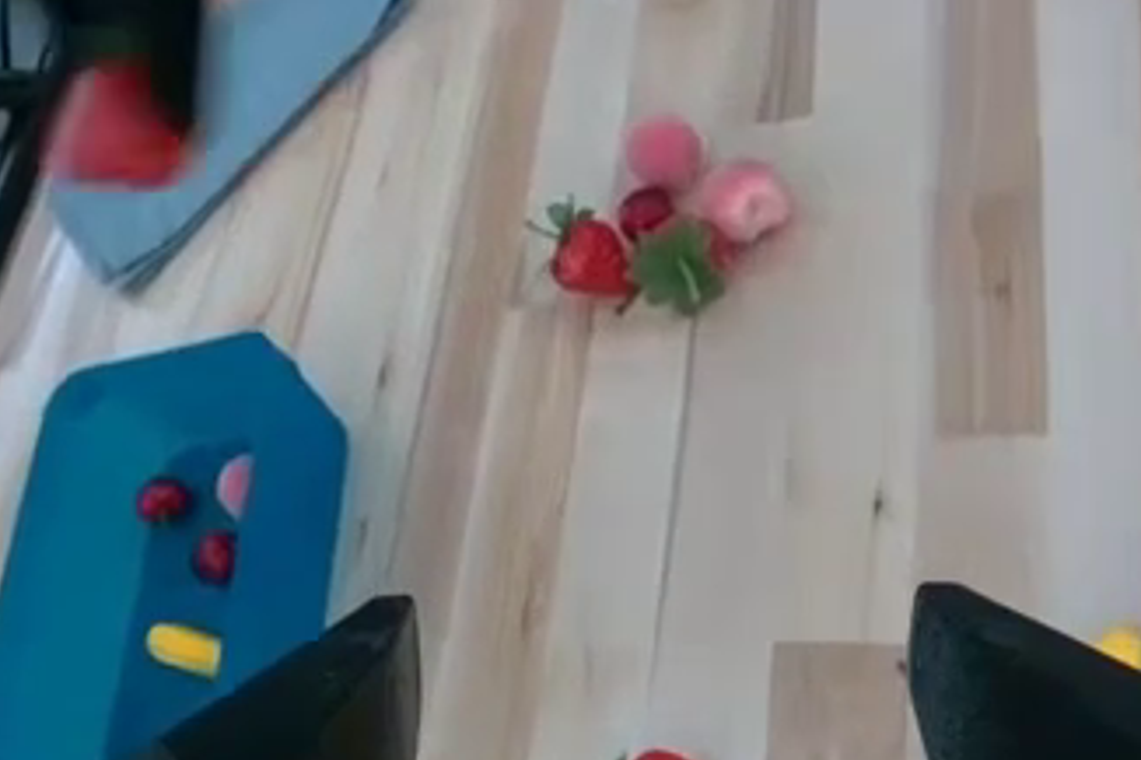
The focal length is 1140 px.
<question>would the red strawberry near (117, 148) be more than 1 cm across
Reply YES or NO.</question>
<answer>YES</answer>
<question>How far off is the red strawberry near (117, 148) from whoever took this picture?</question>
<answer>28 cm</answer>
